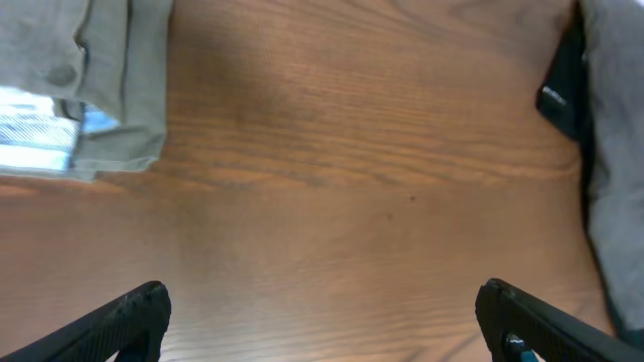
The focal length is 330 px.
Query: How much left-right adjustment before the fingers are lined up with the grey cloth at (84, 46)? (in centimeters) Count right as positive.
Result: -17.9
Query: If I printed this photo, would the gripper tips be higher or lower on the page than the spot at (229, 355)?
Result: higher
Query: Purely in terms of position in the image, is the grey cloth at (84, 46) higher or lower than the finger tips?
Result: higher
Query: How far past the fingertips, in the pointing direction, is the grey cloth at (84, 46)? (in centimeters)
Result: 18.9
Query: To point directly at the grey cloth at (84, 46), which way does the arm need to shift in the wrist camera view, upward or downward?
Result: up
